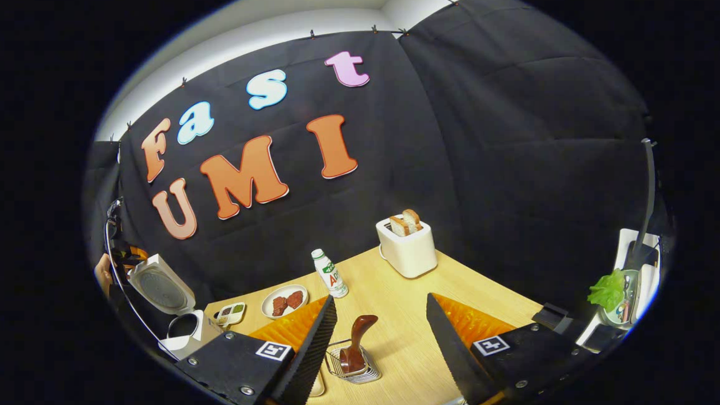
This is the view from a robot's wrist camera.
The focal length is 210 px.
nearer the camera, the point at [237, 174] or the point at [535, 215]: The point at [535, 215].
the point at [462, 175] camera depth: 0.86 m.
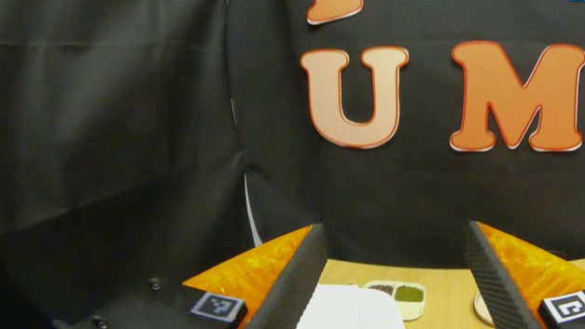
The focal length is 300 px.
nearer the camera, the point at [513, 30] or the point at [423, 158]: The point at [513, 30].
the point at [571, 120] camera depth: 0.49 m.
